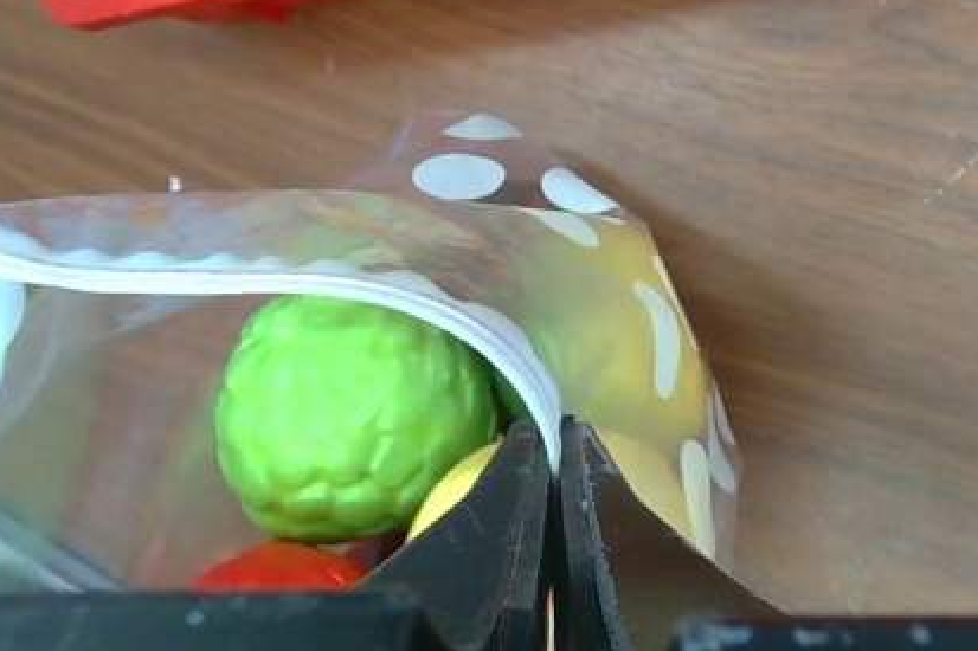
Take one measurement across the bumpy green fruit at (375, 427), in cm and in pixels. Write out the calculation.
Physical size ~ 6.7 cm
Endpoints: (219, 405), (484, 443)
Size in pixels = sqrt((484 - 219)**2 + (443 - 405)**2) = 268 px
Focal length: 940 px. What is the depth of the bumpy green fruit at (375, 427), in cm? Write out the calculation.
Depth = focal length * physical size / size in pixels = 940 * 6.7 / 268 = 23.5 cm
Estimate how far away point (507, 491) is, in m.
0.11
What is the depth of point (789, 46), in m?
0.35
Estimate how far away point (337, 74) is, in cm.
43.1
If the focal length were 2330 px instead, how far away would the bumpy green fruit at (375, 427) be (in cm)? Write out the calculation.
Depth = focal length * physical size / size in pixels = 2330 * 6.7 / 268 = 58.2 cm
